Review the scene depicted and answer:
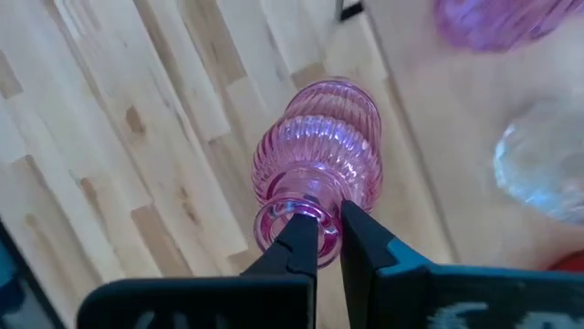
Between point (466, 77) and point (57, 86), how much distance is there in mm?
439

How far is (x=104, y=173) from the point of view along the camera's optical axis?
1.235ft

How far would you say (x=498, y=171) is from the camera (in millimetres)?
180

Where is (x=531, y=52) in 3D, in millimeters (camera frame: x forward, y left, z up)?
(166, -133, 64)

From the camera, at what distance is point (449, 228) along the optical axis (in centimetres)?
19.6

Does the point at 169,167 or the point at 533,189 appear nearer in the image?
the point at 533,189

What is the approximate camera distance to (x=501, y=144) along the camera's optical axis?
177mm

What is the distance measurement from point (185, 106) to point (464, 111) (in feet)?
0.95

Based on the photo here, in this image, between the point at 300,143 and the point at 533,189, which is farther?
the point at 533,189

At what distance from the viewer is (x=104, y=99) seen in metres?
0.36

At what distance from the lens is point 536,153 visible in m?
0.17

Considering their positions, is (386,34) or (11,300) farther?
(11,300)

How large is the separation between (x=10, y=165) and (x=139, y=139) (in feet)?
0.63

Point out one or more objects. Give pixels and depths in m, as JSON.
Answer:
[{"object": "ribbed pink vase", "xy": [321, 164], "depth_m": 0.117}]

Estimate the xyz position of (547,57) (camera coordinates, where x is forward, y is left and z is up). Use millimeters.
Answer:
(166, -141, 61)

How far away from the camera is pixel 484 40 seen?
0.545 ft

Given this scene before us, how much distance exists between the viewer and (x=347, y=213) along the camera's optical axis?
93 millimetres

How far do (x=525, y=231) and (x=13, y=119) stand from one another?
0.55 meters
